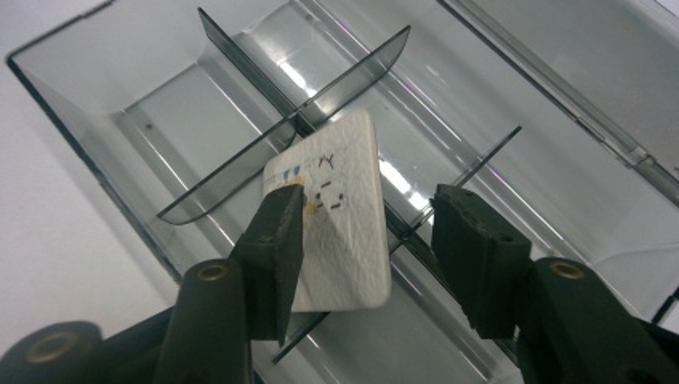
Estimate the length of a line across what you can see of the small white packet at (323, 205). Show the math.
Actual size ~ 5.7 cm
Edges: (316, 133), (335, 311)
Size in the image = sqrt((335 - 316)**2 + (311 - 133)**2) = 179 px
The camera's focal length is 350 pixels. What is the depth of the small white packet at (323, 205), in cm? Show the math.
Depth = focal length * actual size / size in the image = 350 * 5.7 / 179 = 11.1 cm
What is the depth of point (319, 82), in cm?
15.9
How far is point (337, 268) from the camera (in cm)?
10.0
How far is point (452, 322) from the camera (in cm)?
13.3
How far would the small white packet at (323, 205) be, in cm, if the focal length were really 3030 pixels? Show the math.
Depth = focal length * actual size / size in the image = 3030 * 5.7 / 179 = 96.5 cm
